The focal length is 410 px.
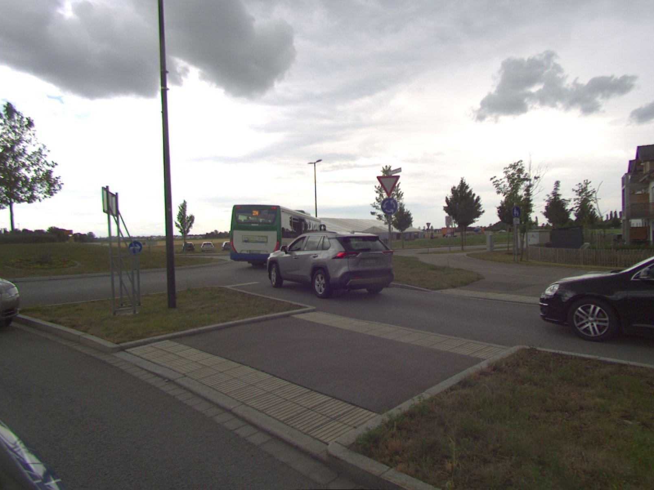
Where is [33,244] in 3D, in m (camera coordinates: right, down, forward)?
(-16.13, -0.04, 23.10)

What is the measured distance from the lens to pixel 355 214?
1427 centimetres

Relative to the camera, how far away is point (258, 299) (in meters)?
9.25

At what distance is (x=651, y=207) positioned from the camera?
1239 inches

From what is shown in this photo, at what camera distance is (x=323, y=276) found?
389 inches

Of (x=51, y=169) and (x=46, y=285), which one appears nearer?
(x=46, y=285)

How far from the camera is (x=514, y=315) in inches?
294

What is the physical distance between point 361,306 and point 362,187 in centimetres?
633

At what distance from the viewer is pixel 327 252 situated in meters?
9.91

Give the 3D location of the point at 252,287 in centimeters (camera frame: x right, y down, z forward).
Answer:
(-225, 125, 1242)

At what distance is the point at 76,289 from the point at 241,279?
4975mm

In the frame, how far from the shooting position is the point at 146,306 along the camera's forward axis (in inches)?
342

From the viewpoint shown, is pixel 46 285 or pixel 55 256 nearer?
pixel 46 285

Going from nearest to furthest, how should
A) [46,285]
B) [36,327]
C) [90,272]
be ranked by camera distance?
1. [36,327]
2. [46,285]
3. [90,272]

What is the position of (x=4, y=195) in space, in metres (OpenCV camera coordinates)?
(-18.47, -2.75, 24.17)

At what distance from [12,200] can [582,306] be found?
28.7m

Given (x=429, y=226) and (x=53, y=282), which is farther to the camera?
(x=429, y=226)

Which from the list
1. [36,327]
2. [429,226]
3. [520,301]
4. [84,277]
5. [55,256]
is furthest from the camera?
[429,226]

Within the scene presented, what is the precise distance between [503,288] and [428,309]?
14.1ft

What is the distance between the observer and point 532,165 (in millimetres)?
22831

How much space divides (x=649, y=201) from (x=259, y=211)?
3599 centimetres

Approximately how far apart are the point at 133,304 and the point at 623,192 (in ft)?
151

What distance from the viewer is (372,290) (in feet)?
35.3
